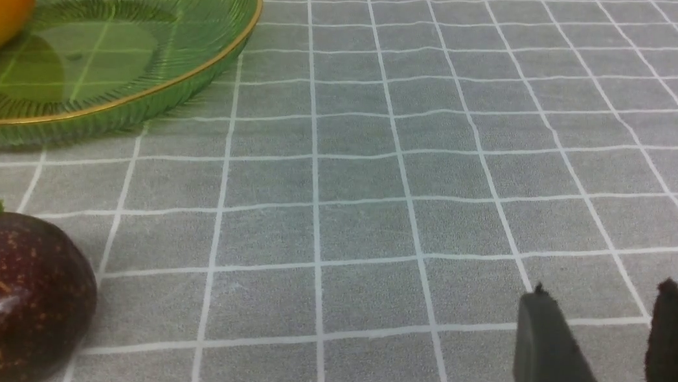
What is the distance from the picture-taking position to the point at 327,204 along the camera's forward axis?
30.2 centimetres

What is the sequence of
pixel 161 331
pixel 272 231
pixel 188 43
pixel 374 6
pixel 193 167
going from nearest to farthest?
pixel 161 331 < pixel 272 231 < pixel 193 167 < pixel 188 43 < pixel 374 6

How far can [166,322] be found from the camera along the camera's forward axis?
25.1 centimetres

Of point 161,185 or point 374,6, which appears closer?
point 161,185

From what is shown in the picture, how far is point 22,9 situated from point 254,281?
0.844 ft

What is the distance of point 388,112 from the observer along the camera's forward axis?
1.181 ft

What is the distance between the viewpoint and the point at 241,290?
0.262 meters

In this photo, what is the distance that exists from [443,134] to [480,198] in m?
0.056

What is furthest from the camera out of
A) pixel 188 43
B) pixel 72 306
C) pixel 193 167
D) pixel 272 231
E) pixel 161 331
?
pixel 188 43

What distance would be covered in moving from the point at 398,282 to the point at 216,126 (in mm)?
152

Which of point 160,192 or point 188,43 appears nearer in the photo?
point 160,192

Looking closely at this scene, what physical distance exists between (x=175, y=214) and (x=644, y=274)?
226 mm

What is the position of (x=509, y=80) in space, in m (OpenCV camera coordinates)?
(0.114, -0.074, 0.387)

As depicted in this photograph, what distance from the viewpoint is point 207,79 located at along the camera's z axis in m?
0.341

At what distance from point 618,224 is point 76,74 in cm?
33.4

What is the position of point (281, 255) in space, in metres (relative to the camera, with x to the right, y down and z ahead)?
(-0.027, 0.030, 0.277)

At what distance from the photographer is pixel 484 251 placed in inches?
10.94

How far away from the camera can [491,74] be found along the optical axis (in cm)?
39.3

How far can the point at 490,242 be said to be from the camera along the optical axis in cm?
28.2

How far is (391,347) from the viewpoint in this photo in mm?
241

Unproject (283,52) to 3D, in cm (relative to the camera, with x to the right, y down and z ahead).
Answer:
(-3.8, -9.5, 41.0)

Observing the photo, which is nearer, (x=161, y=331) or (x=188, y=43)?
(x=161, y=331)

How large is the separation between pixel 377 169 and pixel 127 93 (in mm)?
164
